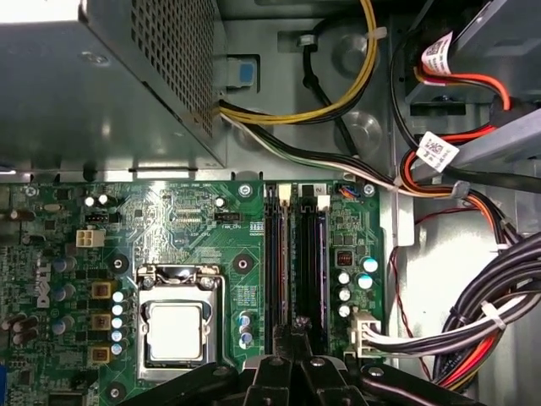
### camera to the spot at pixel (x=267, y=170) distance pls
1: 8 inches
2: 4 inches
1: 8 inches

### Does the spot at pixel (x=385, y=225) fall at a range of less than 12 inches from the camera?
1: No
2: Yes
2: Yes

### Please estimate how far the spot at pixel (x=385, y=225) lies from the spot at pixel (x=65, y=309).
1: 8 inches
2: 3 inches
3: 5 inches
1: 8 inches

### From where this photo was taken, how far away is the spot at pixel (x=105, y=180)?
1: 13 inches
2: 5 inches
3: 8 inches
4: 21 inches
3: 8 inches

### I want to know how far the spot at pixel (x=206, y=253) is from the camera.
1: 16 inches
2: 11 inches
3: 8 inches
3: 8 inches

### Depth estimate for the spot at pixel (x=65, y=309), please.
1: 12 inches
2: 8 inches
2: 8 inches

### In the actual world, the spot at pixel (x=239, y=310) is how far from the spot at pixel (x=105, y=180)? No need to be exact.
5 inches

